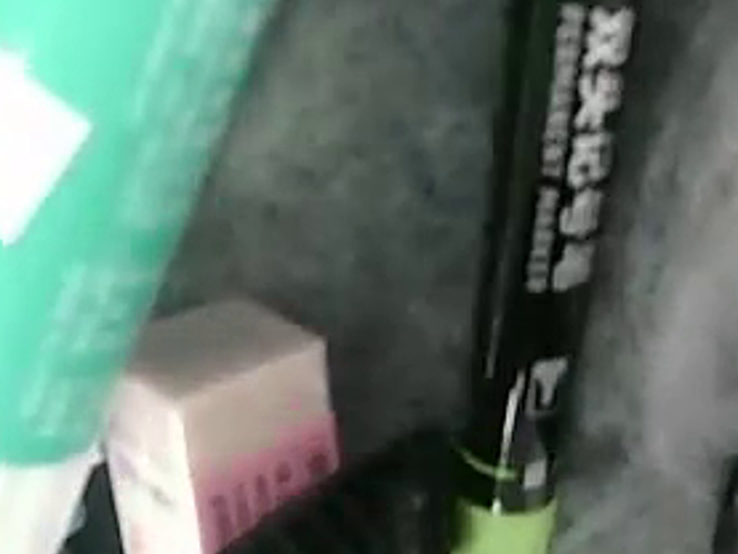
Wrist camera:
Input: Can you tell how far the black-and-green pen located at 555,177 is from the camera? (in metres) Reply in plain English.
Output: The black-and-green pen located at 555,177 has a depth from the camera of 0.103 metres.
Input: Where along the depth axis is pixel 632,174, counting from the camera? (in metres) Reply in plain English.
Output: The camera is separated from pixel 632,174 by 0.109 metres.
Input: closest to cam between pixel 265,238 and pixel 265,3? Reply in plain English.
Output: Checking pixel 265,238 against pixel 265,3, the one with less depth is pixel 265,3.
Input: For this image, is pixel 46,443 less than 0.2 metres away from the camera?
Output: yes
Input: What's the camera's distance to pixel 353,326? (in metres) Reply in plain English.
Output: The camera sees pixel 353,326 at a depth of 0.120 metres.
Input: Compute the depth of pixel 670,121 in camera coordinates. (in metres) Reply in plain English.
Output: The range from the camera to pixel 670,121 is 0.106 metres.
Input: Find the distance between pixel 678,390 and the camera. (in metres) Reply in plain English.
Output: By my estimate, pixel 678,390 is 0.117 metres from the camera.
